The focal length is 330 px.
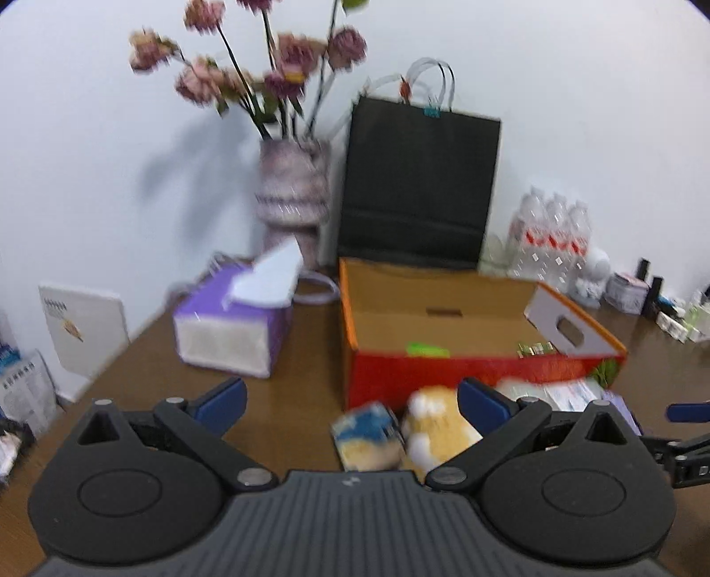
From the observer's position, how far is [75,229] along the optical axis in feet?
2.179

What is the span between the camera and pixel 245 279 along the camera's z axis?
336 mm

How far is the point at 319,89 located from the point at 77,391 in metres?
1.297

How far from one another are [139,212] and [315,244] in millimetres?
456

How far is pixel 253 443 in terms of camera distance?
23.5 centimetres

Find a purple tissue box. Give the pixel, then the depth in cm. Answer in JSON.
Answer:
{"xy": [235, 324], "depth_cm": 29.0}

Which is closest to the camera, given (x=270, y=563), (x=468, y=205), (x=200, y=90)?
(x=270, y=563)

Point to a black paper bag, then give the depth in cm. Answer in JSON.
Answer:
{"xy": [416, 186], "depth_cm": 52.6}

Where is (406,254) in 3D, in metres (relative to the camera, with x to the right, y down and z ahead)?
(0.088, -0.058, 0.562)

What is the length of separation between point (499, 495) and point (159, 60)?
23.72 inches

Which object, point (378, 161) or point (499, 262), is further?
point (499, 262)

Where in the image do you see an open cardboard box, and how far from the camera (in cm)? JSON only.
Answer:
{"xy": [444, 377], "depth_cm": 26.2}

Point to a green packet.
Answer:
[427, 349]

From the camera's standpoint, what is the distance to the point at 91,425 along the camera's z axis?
0.065m

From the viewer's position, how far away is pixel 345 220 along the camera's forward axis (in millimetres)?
541

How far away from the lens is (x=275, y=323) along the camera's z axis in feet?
1.047

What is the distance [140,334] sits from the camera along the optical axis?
34.8cm

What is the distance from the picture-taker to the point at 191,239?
67.9cm

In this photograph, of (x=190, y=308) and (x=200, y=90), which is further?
(x=200, y=90)

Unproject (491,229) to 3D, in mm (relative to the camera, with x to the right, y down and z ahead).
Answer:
(290, -127, 658)

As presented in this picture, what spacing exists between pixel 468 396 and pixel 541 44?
2.539 feet
